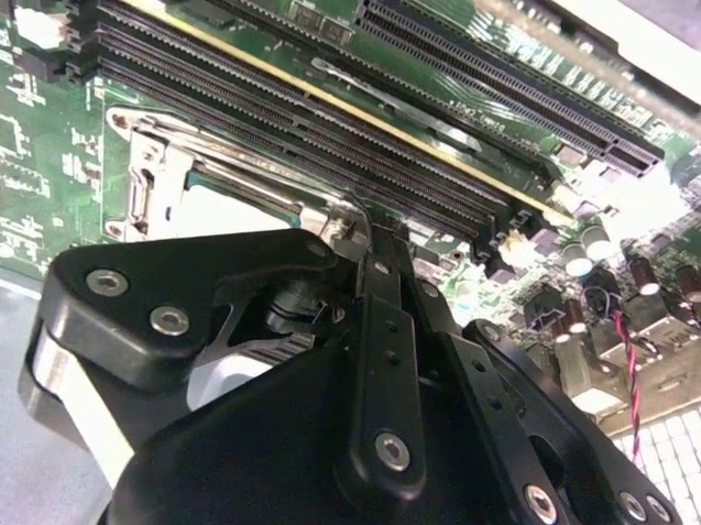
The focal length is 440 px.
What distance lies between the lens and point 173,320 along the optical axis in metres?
0.07

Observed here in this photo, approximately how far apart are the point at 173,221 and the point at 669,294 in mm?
184

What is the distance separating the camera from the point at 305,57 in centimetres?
10.9

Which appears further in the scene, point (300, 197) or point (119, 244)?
point (300, 197)

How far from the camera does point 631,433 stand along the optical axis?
0.16 metres

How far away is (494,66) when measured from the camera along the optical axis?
105 mm

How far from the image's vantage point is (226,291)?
87mm

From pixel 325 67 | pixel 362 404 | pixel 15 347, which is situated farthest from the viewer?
pixel 15 347

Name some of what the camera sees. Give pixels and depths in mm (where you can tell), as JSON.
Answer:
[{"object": "thin wire locking lever", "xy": [340, 205]}, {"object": "cpu cover", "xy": [148, 192], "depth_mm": 158}]

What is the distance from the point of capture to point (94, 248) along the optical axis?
7.3 cm

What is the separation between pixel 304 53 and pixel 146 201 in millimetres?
88

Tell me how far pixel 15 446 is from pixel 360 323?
176 mm

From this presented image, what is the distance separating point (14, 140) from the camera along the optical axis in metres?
0.16

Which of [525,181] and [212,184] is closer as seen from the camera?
[525,181]

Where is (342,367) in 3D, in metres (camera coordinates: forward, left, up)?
(0.083, 0.001, -0.020)

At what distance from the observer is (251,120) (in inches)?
5.35

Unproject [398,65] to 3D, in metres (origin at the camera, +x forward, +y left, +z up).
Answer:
(0.119, -0.013, 0.054)

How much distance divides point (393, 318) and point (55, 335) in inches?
2.43
